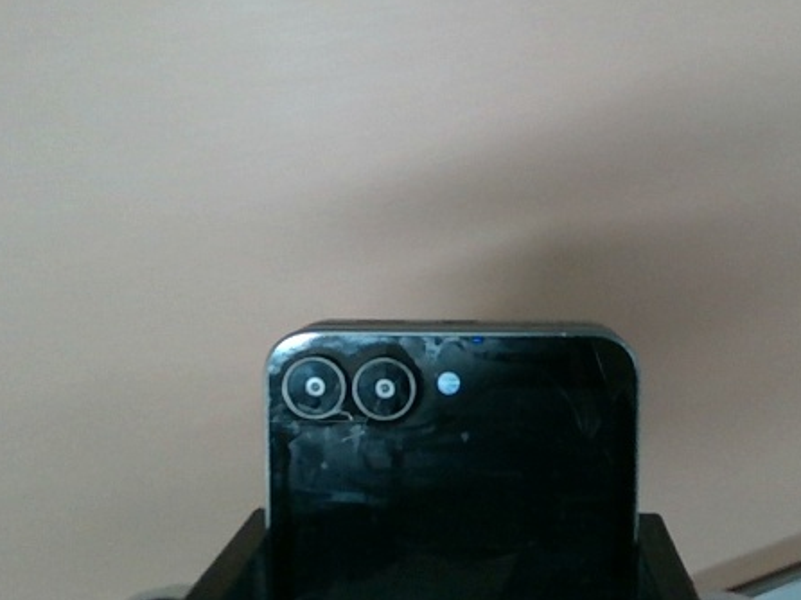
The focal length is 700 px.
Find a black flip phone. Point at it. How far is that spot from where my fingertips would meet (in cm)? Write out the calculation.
Where the fingertips would meet: pixel (457, 536), depth ≈ 16.4 cm
Black flip phone: pixel (453, 458), depth ≈ 13.0 cm
Ahead = object depth - fingertip depth = 13.0 - 16.4 = -3.4 cm
Right of the fingertips ≈ 0.1 cm
Down from the fingertips ≈ -2.8 cm
Total distance = √(ahead² + right² + down²) = √((-3.4)² + 0.1² + (-2.8)²) = 4.4 cm
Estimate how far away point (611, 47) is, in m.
0.285
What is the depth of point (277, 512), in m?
0.132
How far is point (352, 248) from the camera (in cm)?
30.2
